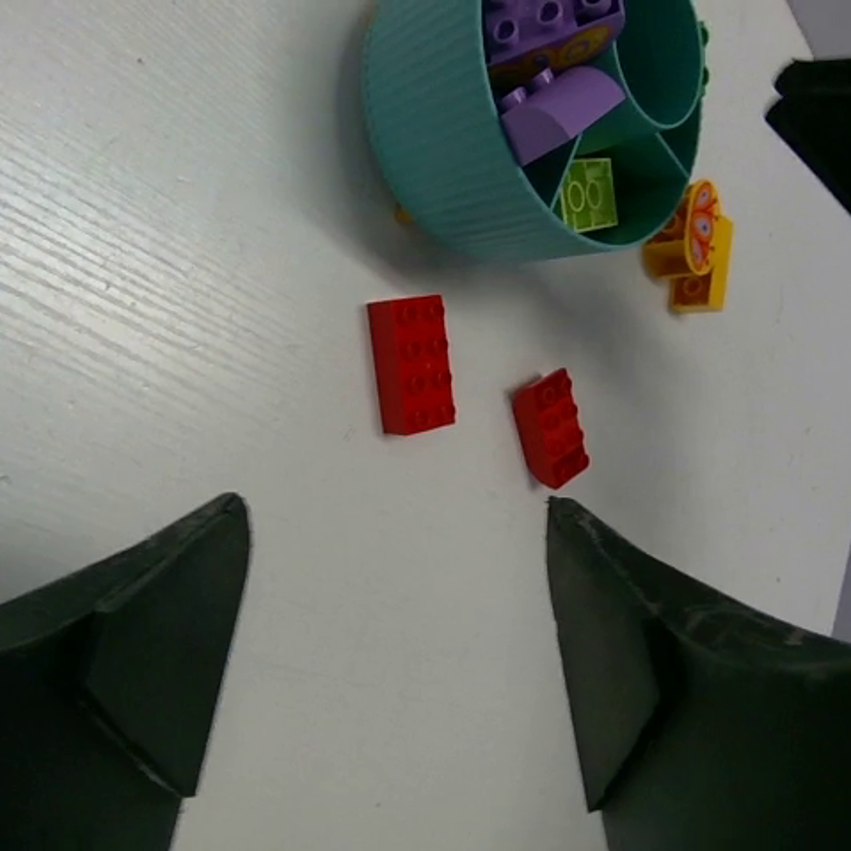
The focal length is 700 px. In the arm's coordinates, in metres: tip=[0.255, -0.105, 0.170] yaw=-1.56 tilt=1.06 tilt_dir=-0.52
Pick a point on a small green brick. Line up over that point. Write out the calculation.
Small green brick: pixel (588, 185)
Spot straight below the gripper: (132, 467)
Error right in the picture ≈ 0.178 m
Error up in the picture ≈ 0.124 m
Picture right, in the arm's axes = (cos(yaw), sin(yaw)) = (cos(-1.56), sin(-1.56)) = (0.011, -1.000)
Picture up, in the arm's axes = (-sin(yaw), cos(yaw)) = (1.000, 0.011)
Move = error right · picture right + error up · picture up = 0.178 · (0.011, -1.000) + 0.124 · (1.000, 0.011) = (0.126, -0.177) m
Target = tip + move = (0.255, -0.105) + (0.126, -0.177) = (0.381, -0.282) m
Length of the move = √(0.126² + (-0.177)²) = 0.217 m
Lined up already (within 0.02 m)? 0.217 ≥ 0.02, so no
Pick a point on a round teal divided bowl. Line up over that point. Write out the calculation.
Round teal divided bowl: pixel (446, 164)
Spot straight below the gripper: (132, 467)
Error right in the picture ≈ 0.099 m
Error up in the picture ≈ 0.119 m
Picture right, in the arm's axes = (cos(yaw), sin(yaw)) = (cos(-1.56), sin(-1.56)) = (0.011, -1.000)
Picture up, in the arm's axes = (-sin(yaw), cos(yaw)) = (1.000, 0.011)
Move = error right · picture right + error up · picture up = 0.099 · (0.011, -1.000) + 0.119 · (1.000, 0.011) = (0.120, -0.098) m
Target = tip + move = (0.255, -0.105) + (0.120, -0.098) = (0.375, -0.203) m
Length of the move = √(0.120² + (-0.098)²) = 0.155 m
Lined up already (within 0.02 m)? 0.155 ≥ 0.02, so no
